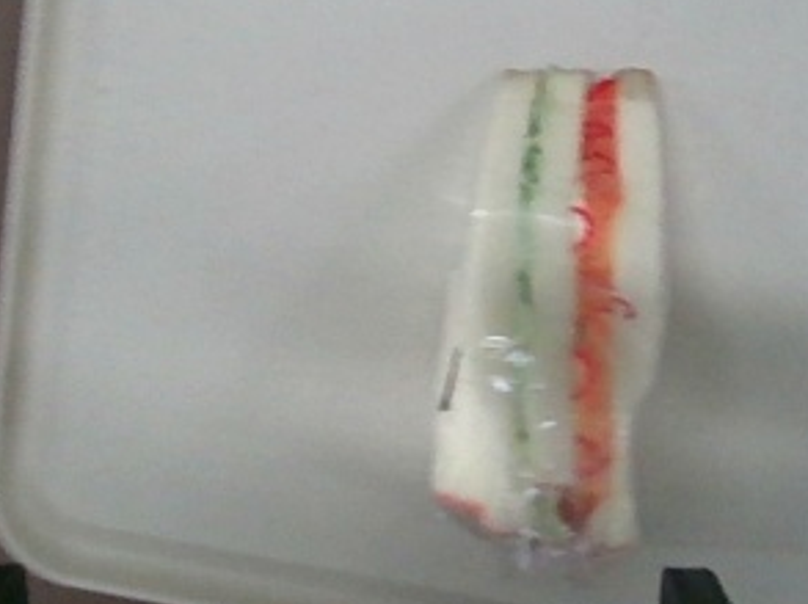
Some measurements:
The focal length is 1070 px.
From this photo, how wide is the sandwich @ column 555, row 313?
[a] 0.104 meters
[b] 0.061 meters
[b]
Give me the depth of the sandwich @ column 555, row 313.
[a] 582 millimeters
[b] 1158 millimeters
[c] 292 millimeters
[c]
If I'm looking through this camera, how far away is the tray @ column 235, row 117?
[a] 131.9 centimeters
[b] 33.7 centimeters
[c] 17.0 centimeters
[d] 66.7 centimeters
[b]
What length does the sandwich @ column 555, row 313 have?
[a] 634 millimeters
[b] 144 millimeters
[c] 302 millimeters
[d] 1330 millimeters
[b]
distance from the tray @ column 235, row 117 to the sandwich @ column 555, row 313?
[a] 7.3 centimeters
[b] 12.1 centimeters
[b]
